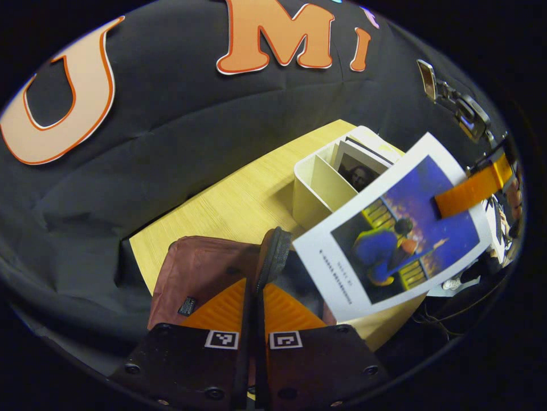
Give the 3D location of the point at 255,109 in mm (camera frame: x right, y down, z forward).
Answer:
(-37, -277, 403)

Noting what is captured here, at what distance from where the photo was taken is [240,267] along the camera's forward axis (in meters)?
0.351

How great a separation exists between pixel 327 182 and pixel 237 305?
405mm

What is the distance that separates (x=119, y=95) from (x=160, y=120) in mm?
108

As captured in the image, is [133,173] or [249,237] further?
[249,237]

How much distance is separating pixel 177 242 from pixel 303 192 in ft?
1.009

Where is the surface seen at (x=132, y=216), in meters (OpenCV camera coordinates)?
(-0.394, 0.033, 0.401)

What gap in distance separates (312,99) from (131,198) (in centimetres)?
65.0

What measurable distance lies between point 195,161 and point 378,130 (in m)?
1.347

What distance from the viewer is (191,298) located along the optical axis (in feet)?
0.968

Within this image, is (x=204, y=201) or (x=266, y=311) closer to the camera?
(x=266, y=311)

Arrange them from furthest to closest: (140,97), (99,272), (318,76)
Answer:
(318,76)
(99,272)
(140,97)

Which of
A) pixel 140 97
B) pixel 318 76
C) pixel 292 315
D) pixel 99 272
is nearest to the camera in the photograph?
pixel 292 315

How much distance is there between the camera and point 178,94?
23.5cm

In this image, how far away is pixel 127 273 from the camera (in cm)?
38.8

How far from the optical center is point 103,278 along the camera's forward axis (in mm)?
296

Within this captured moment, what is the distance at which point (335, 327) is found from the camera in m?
0.067

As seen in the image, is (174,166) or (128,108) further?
(174,166)

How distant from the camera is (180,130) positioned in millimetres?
311

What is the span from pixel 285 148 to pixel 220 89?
0.457 m

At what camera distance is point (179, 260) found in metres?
0.336

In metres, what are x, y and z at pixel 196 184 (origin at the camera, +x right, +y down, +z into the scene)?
(-0.229, -0.074, 0.509)

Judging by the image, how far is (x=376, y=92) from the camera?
0.743 meters
